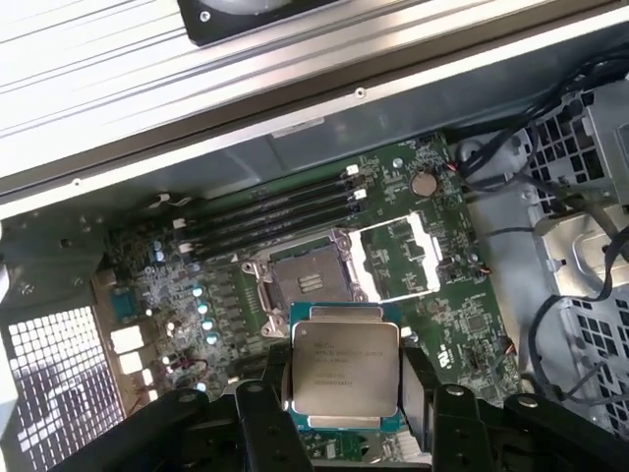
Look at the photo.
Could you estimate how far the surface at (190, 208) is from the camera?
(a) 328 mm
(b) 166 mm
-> (a)
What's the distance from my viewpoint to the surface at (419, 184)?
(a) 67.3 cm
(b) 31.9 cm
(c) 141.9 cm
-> (b)
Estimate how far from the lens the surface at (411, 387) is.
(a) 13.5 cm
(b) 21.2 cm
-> (a)
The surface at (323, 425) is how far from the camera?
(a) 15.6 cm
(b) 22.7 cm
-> (a)
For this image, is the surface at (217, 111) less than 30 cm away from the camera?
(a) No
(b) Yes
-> (b)
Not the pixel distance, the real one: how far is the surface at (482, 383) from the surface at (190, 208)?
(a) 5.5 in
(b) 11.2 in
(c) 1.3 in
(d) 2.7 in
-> (b)
